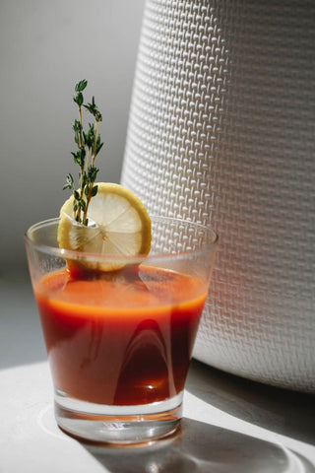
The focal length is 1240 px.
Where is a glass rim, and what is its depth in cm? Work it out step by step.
Location: (120, 257)
Endpoints: (28, 243), (217, 241)
Size in the image = sqrt((217 - 28)**2 + (243 - 241)**2) = 189 px
Actual size ~ 8.5 cm
Depth = focal length * actual size / size in the image = 1240 * 8.5 / 189 = 55.8 cm
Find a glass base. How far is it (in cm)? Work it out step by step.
Location: (118, 421)
Endpoints: (56, 419), (179, 422)
Size in the image = sqrt((179 - 56)**2 + (422 - 419)**2) = 123 px
Actual size ~ 5.8 cm
Depth = focal length * actual size / size in the image = 1240 * 5.8 / 123 = 58.5 cm
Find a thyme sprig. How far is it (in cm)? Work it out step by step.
Location: (85, 156)
Endpoints: (83, 224), (87, 81)
Size in the image = sqrt((87 - 83)**2 + (224 - 81)**2) = 143 px
Actual size ~ 6.8 cm
Depth = focal length * actual size / size in the image = 1240 * 6.8 / 143 = 59.0 cm
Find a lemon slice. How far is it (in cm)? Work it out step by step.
Location: (106, 228)
Endpoints: (58, 241), (148, 216)
Size in the image = sqrt((148 - 58)**2 + (241 - 216)**2) = 93 px
Actual size ~ 4.4 cm
Depth = focal length * actual size / size in the image = 1240 * 4.4 / 93 = 58.7 cm
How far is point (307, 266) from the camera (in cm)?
58.5
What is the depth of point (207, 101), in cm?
59.8
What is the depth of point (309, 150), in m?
0.575
